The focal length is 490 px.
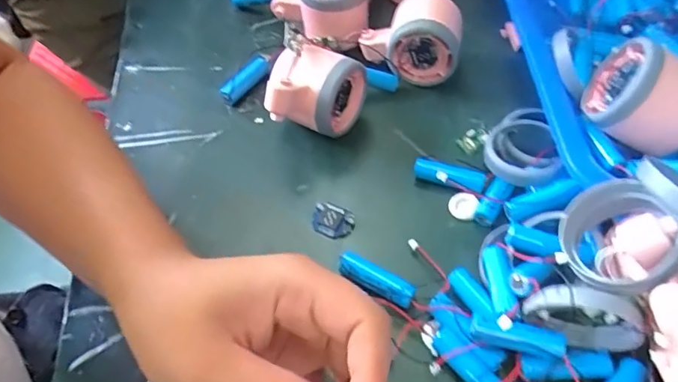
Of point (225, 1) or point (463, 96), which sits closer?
point (463, 96)

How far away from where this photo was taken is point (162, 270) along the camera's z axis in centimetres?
20.8

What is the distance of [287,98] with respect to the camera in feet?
1.053

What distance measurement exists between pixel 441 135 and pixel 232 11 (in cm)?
25.3

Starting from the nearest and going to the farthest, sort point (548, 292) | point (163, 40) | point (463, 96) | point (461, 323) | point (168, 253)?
point (168, 253), point (548, 292), point (461, 323), point (463, 96), point (163, 40)

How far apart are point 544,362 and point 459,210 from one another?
11.1 cm

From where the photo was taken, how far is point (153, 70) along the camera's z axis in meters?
0.436

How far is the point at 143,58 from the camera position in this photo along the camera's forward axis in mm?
449

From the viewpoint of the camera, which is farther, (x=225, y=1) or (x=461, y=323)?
(x=225, y=1)

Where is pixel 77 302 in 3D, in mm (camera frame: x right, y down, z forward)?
(-156, 67, 311)

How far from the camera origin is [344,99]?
1.166ft

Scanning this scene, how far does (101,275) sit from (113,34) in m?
0.601

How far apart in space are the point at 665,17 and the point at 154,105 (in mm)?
428

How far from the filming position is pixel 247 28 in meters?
0.465

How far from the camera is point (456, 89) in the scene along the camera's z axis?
0.403 meters

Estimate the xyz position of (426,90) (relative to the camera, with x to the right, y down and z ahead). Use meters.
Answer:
(0.073, -0.084, 0.404)

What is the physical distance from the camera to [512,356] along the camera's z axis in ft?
0.844

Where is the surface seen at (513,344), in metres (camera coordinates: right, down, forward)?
(0.092, 0.081, 0.254)

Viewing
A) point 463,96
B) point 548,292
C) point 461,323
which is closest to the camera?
point 548,292

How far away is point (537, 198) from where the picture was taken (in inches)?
11.92

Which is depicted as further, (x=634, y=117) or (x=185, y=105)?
(x=185, y=105)
